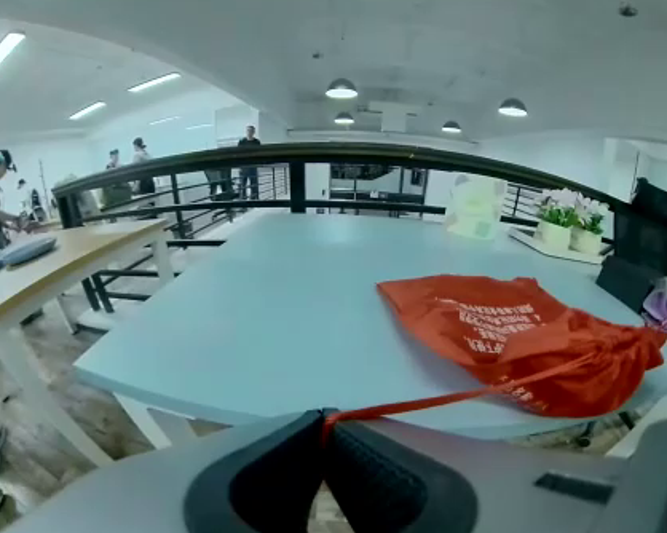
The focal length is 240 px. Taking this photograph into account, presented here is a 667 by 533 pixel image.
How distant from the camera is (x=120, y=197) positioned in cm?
160.9

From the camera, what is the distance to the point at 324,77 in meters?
4.25

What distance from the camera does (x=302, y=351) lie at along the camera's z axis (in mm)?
224

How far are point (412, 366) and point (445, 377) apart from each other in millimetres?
33

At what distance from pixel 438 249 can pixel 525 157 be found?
5860mm

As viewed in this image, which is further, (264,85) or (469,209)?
(264,85)

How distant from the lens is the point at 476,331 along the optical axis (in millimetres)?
220

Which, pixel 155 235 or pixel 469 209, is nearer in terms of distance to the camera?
pixel 469 209

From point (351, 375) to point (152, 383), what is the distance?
18.2 cm

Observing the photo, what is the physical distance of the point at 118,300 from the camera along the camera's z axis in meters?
1.39

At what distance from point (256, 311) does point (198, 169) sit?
93.8cm

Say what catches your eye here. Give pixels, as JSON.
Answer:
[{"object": "bag", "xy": [522, 332]}]

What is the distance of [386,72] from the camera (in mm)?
4223

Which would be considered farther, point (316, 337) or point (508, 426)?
point (316, 337)

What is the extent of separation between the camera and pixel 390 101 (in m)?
5.18

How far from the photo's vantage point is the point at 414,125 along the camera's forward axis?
18.599ft

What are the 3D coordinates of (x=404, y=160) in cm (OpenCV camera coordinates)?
(26.8, -40.2, 87.1)

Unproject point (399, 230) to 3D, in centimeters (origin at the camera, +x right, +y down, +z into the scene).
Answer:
(19.3, -10.6, 69.6)
